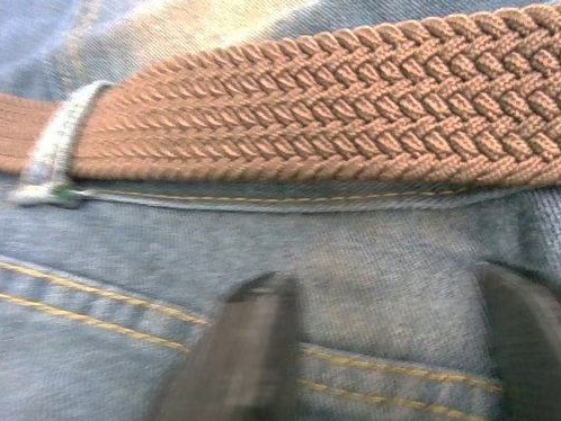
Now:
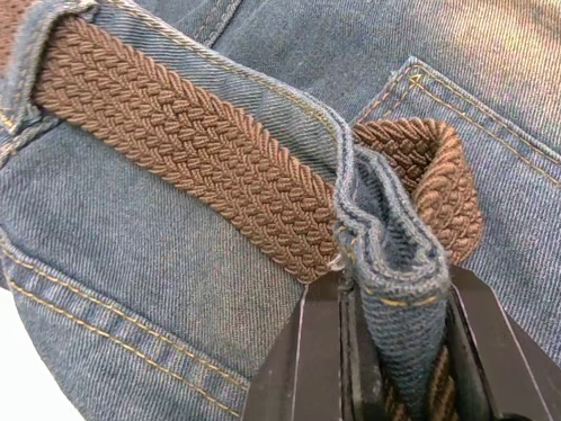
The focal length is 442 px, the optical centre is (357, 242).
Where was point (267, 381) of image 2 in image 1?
on the gripper
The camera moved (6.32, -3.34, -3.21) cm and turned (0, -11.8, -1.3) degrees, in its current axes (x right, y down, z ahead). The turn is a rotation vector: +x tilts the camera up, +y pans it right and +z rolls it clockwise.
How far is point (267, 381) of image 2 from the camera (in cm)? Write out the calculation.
Same point in image 1: it moves with the camera, so can't triangulate
Estimated depth ~ 6.0 cm
